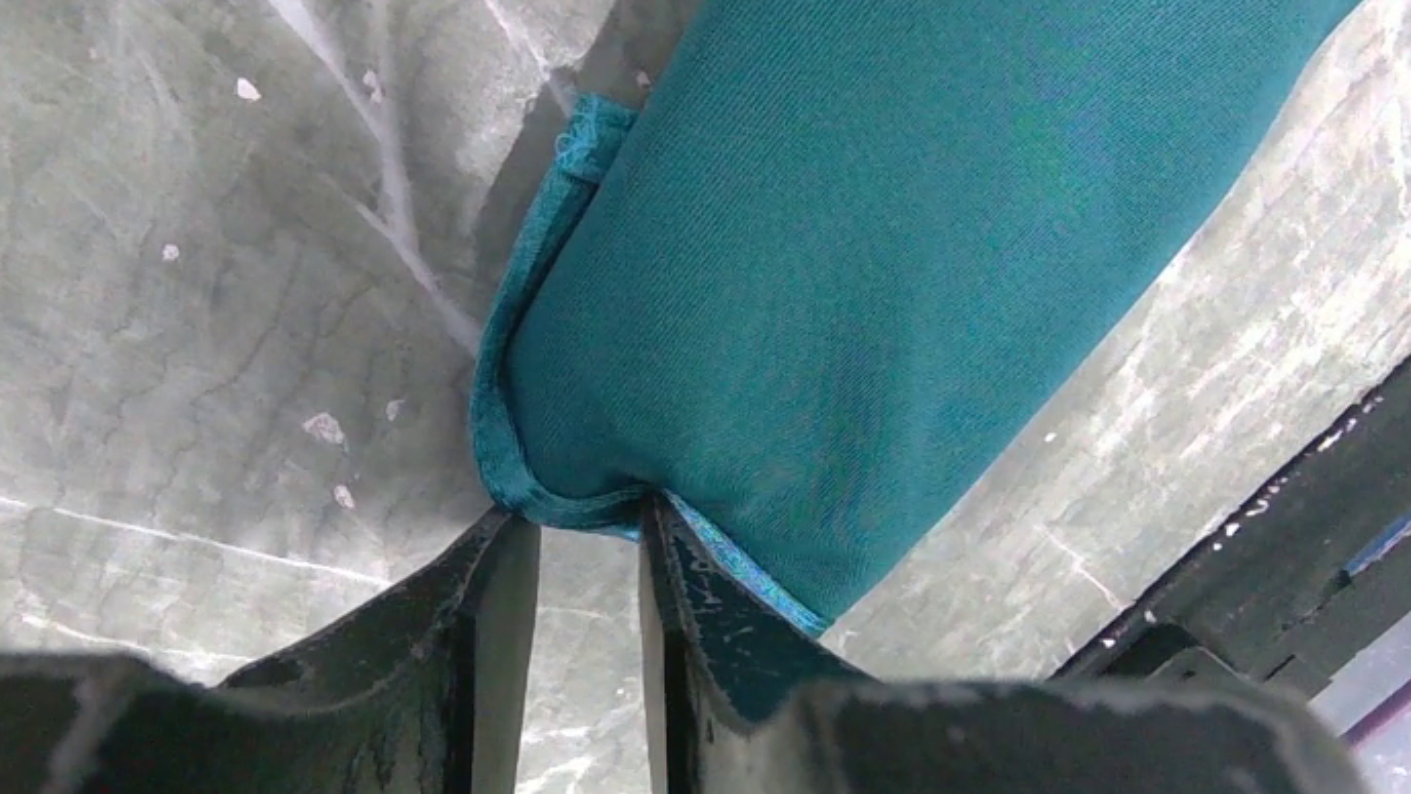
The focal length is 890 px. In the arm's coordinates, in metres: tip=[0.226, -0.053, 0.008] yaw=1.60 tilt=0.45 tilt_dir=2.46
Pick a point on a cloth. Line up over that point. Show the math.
Cloth: pixel (940, 140)
Going straight down, the gripper lands at: (585, 507)
Error right in the picture: about 0.045 m
Error up in the picture: about 0.063 m
Picture right, in the arm's axes = (cos(yaw), sin(yaw)) = (cos(1.60), sin(1.60)) = (-0.029, 1.000)
Picture up, in the arm's axes = (-sin(yaw), cos(yaw)) = (-1.000, -0.029)
Move = error right * picture right + error up * picture up = 0.045 * (-0.029, 1.000) + 0.063 * (-1.000, -0.029) = (-0.064, 0.043) m
New position = tip + move = (0.226, -0.053) + (-0.064, 0.043) = (0.162, -0.010) m
Distance to move = sqrt((-0.064)^2 + 0.043^2) = 0.077 m
Lined up to begin with (within 0.02 m)? 0.077 >= 0.02, so no
